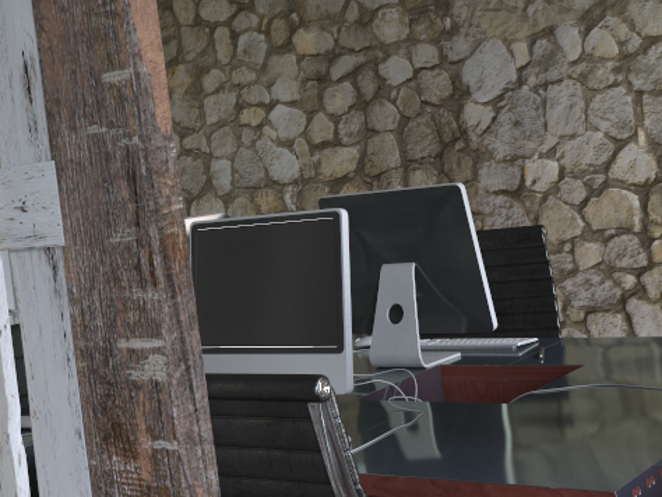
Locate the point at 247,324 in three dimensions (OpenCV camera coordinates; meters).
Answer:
(-0.20, 0.18, 3.02)

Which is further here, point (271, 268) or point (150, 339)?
point (271, 268)

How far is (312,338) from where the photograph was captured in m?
2.90

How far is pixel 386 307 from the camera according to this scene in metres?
3.49

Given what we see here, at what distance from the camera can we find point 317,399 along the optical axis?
190cm

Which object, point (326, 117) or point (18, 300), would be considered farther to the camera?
point (326, 117)

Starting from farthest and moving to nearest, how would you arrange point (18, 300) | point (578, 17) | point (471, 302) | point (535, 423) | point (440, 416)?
point (578, 17) > point (471, 302) > point (440, 416) > point (535, 423) > point (18, 300)

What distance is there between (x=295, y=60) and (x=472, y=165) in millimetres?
912

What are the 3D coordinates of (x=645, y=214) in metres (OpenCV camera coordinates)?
(1.07, -0.12, 4.26)

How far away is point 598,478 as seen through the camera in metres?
2.23

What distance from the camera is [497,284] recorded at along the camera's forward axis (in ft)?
13.3

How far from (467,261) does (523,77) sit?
1.28m

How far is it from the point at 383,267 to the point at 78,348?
6.10 ft

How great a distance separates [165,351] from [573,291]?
3028 mm

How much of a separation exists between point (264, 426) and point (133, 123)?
629mm

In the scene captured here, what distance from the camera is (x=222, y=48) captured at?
525cm

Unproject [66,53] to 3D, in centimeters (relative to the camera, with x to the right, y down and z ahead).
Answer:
(-36, -26, 166)

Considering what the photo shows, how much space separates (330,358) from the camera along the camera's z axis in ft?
9.41

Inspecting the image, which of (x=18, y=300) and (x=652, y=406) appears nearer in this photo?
(x=18, y=300)

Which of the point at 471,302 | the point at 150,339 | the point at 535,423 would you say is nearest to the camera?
the point at 150,339

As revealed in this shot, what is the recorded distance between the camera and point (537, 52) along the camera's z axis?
439 cm

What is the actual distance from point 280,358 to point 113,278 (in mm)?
1321

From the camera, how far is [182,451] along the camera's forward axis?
1.64 meters
